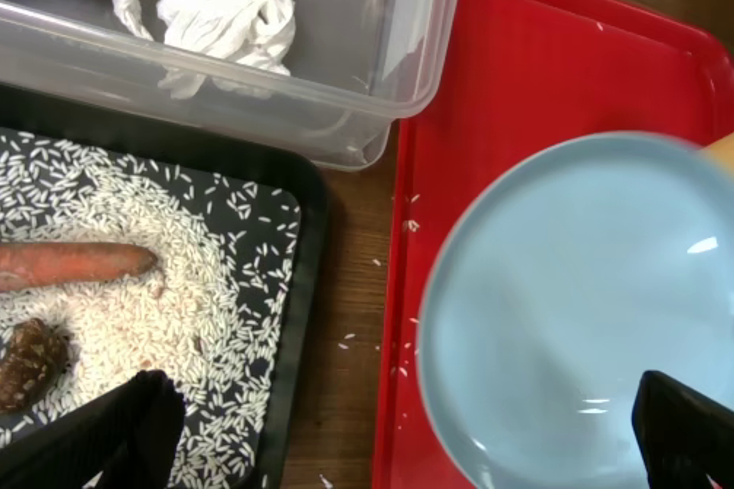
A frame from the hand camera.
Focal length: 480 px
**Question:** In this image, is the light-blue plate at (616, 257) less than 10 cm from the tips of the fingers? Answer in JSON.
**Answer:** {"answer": false}

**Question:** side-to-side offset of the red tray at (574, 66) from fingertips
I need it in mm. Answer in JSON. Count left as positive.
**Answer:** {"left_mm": -128}

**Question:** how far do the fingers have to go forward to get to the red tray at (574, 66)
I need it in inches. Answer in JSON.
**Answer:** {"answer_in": 12}

